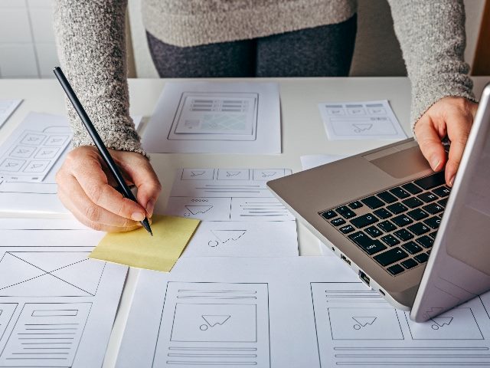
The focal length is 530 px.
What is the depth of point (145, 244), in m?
0.580
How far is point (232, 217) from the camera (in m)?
0.644
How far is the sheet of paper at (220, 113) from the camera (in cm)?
87.3
